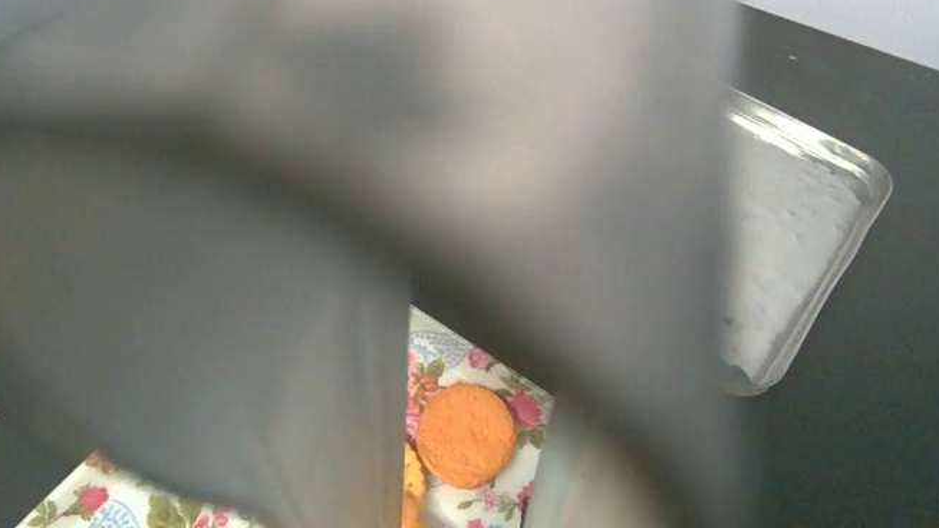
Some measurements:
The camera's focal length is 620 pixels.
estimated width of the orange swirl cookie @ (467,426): 1.7 inches
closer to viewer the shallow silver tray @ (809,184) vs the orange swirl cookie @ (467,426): the orange swirl cookie
